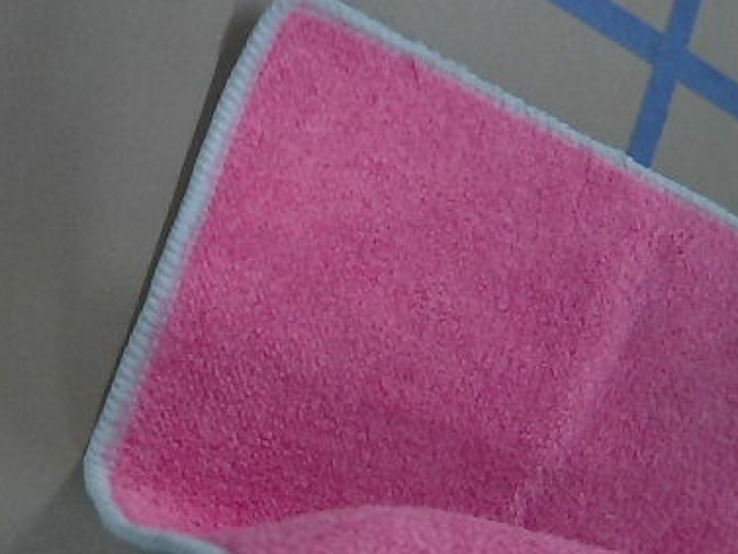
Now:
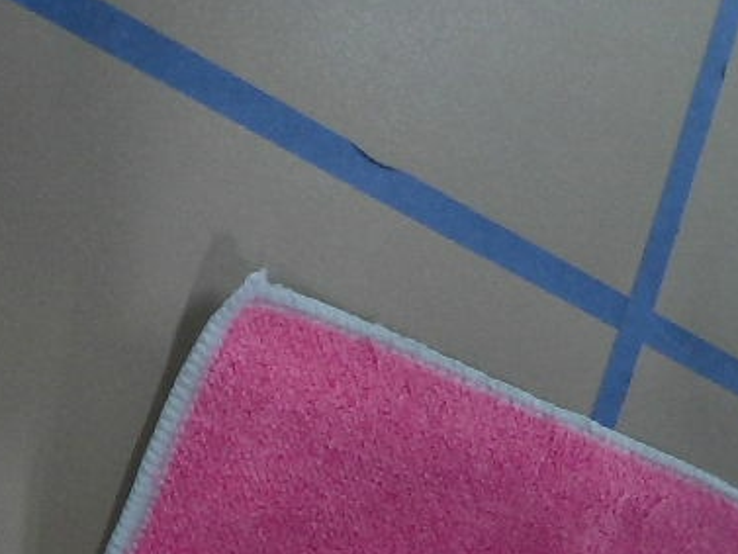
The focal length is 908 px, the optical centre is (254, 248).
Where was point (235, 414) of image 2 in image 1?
[284, 120]
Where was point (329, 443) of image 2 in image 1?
[374, 156]
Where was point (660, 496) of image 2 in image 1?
[693, 235]
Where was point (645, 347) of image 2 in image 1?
[679, 85]
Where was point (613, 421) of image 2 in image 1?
[649, 158]
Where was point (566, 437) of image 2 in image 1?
[602, 169]
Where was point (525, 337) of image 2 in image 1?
[562, 68]
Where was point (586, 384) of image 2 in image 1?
[622, 119]
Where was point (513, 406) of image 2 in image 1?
[551, 134]
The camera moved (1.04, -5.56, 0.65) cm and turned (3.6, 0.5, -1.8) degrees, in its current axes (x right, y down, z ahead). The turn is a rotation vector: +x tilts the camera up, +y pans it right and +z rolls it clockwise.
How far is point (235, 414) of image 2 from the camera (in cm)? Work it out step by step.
Match in image 1: (284, 120)
Lens distortion: small
With the camera's turn undone = (284, 120) rotated by (-3.6, -0.5, 1.8) degrees = (279, 179)
Disparity in y = 179 - 414 = -235 px
Pixels from centre = 179 - 248 = -69 px
Depth = (focal length * move down - pixels from centre * move ahead) / disparity = (908 * (-5.56) - (-69) * 0.65) / (-235) = (-5048.48 - (-44.85)) / (-235) = -5003.63 / (-235) = 21.3 cm
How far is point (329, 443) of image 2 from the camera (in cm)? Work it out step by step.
Match in image 1: (374, 156)
Lens distortion: small
With the camera's turn undone = (374, 156) rotated by (-3.6, -0.5, 1.8) degrees = (367, 217)
Disparity in y = 217 - 443 = -226 px
Pixels from centre = 217 - 248 = -31 px
Depth = (focal length * move down - pixels from centre * move ahead) / disparity = (908 * (-5.56) - (-31) * 0.65) / (-226) = (-5048.48 - (-20.15)) / (-226) = -5028.33 / (-226) = 22.2 cm
